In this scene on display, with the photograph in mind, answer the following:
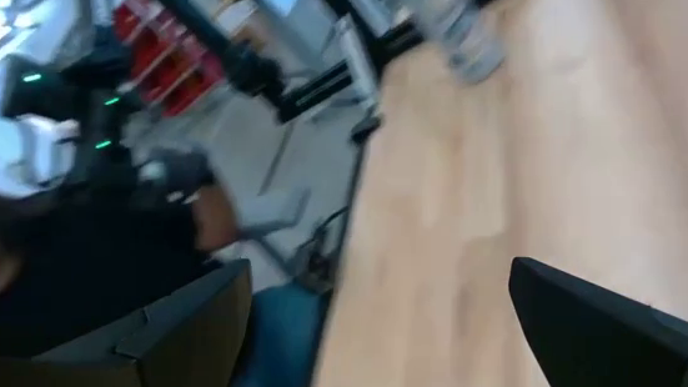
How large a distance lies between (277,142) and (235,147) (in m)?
0.708

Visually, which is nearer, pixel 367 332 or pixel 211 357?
pixel 211 357

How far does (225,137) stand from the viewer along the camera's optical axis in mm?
3882

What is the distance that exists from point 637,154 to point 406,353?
243 mm

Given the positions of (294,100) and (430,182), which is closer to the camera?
(430,182)

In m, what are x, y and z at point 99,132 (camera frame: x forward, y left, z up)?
(0.466, 0.281, 0.069)

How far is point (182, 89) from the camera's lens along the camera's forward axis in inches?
149.78

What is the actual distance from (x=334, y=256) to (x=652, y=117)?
1.064ft

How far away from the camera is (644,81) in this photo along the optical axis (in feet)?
1.129

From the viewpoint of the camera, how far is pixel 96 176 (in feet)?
1.467

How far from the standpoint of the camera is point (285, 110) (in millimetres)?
851

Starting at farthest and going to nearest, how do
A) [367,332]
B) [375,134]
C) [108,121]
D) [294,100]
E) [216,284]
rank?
[294,100]
[375,134]
[108,121]
[367,332]
[216,284]

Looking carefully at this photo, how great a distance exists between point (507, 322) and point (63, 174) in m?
0.509

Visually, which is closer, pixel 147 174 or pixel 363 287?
pixel 363 287

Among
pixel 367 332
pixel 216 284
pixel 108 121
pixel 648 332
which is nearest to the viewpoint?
pixel 648 332

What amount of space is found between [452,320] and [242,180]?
2.781 m

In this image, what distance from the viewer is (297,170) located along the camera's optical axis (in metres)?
2.550

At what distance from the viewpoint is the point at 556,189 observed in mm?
339

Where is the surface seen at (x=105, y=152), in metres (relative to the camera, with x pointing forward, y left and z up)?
(0.461, 0.271, 0.046)

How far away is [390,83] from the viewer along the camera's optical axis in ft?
2.174

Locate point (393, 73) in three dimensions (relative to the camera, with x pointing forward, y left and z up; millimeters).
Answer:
(678, -84, 201)

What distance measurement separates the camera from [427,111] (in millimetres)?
539
